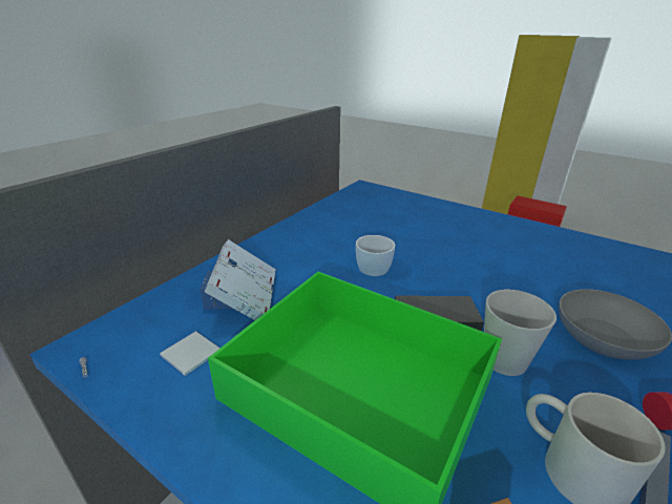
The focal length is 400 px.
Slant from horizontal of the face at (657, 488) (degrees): 0
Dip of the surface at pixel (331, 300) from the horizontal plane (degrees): 90
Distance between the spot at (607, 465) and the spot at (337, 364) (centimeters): 32.0
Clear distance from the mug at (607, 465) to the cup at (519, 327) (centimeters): 7.7
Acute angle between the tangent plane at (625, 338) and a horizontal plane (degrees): 1
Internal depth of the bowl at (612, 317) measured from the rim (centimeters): 4.0
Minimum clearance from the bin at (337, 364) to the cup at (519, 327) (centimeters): 0.7
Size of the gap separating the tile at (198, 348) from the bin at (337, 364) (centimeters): 5.9
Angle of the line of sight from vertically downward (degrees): 60
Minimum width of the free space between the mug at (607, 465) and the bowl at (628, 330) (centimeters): 15.3
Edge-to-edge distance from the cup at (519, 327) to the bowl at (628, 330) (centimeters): 7.0
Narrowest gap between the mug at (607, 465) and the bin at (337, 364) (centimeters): 4.8
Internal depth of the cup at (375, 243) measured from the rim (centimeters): 5.2
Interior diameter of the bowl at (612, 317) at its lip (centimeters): 14.2
